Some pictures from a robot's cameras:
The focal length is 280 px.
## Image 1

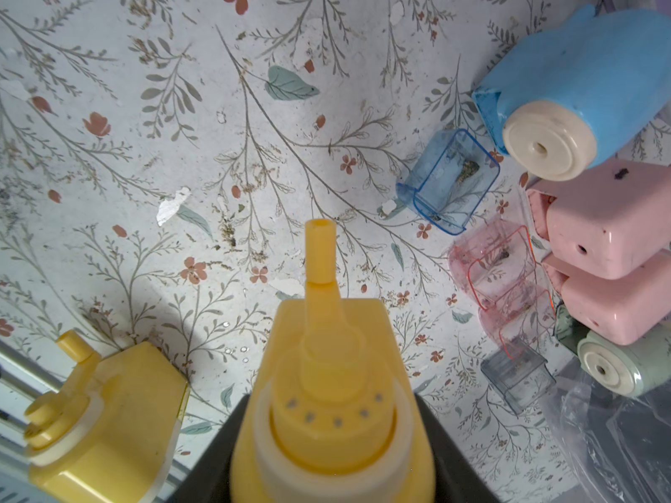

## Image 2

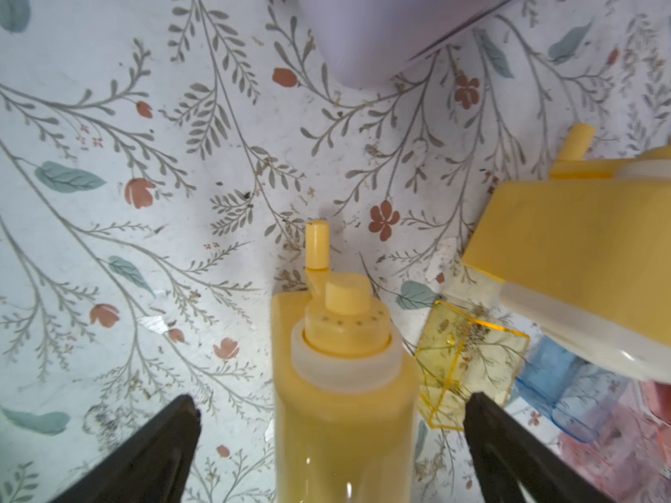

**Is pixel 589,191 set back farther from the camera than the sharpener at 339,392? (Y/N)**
Y.

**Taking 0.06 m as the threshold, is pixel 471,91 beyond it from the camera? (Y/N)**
Y.

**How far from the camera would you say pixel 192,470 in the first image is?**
It's about 0.062 m away.

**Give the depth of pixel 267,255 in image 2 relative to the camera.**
Roughly 0.142 m from the viewpoint.

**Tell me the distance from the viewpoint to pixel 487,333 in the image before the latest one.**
Around 0.305 m.

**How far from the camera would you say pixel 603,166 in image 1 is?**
It's 0.208 m away.

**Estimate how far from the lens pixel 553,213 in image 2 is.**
Estimated at 0.121 m.

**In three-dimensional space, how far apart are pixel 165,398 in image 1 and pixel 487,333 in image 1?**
~0.306 m

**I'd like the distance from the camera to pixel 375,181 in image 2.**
Its depth is about 0.146 m.

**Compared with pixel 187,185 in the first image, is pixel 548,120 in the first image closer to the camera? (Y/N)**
Y.

